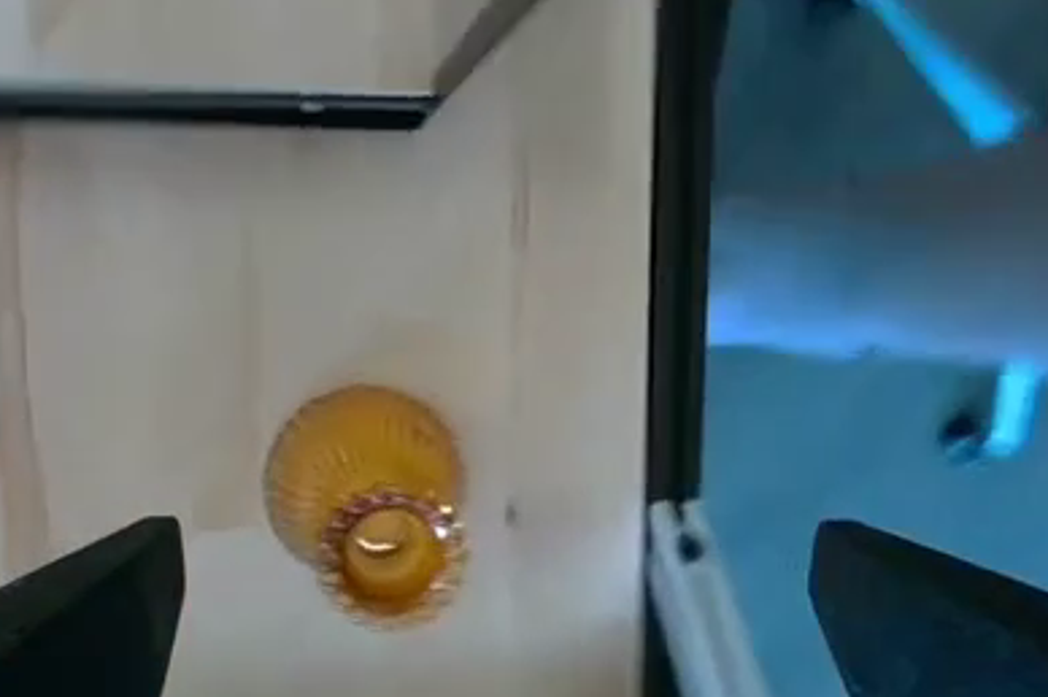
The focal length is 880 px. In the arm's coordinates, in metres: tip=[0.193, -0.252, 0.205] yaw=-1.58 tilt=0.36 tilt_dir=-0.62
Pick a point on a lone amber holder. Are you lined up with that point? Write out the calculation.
Lone amber holder: pixel (365, 506)
Spot straight below the gripper: (331, 442)
Error right in the image ≈ 0.008 m
Error up in the image ≈ -0.018 m
Image right, in the arm's axes = (cos(yaw), sin(yaw)) = (cos(-1.58), sin(-1.58)) = (-0.009, -1.000)
Image up, in the arm's axes = (-sin(yaw), cos(yaw)) = (1.000, -0.009)
Move = error right × image right + error up × image up = 0.008 × (-0.009, -1.000) + (-0.018) × (1.000, -0.009) = (-0.018, -0.008) m
Target = tip + move = (0.193, -0.252) + (-0.018, -0.008) = (0.175, -0.260) m
Length of the move = √((-0.018)² + (-0.008)²) = 0.01970 m
Lined up (within 0.02 m)? 0.01970 < 0.02, so yes
